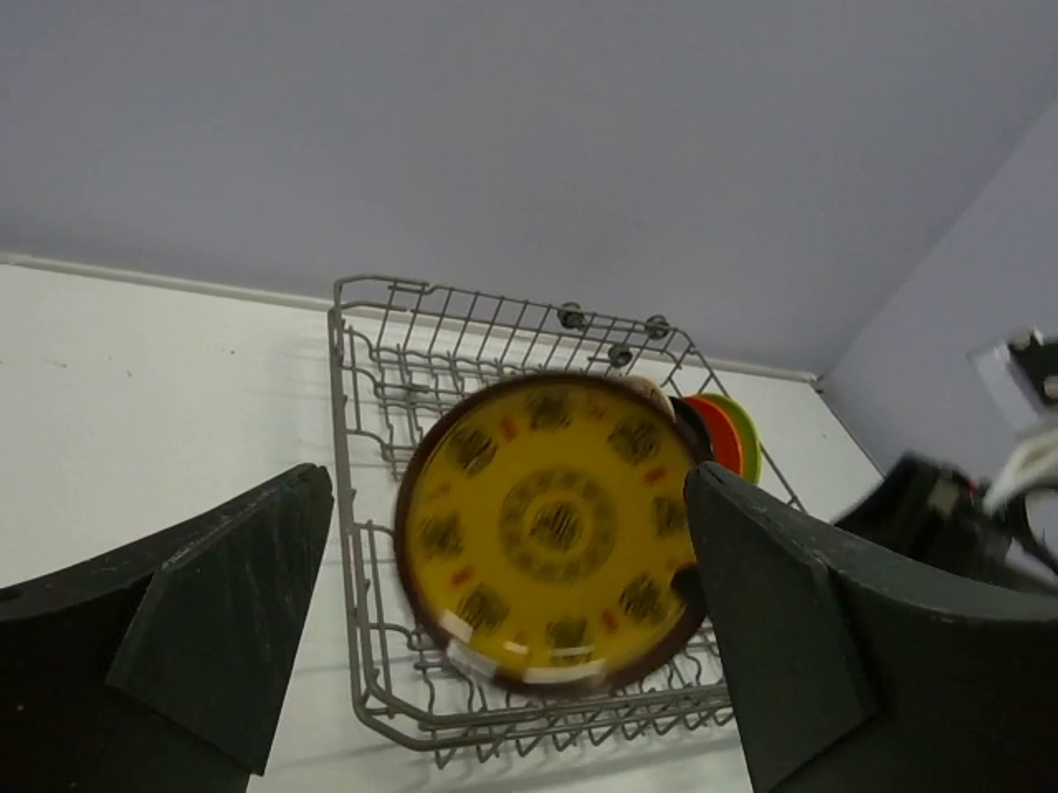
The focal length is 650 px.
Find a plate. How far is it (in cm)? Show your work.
Pixel: (541, 537)
Opposite edges: (539, 376), (552, 693)
Span in pixels = √((552 - 539)² + (693 - 376)²) = 317 px
Physical span ≈ 13.9 cm
Distance = focal length × physical span / span in pixels = 650 × 13.9 / 317 = 28.5 cm
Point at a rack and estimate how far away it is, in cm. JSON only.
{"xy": [417, 346], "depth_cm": 72.7}
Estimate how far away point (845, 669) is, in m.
0.076
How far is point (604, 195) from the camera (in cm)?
73.3
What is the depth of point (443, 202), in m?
0.700
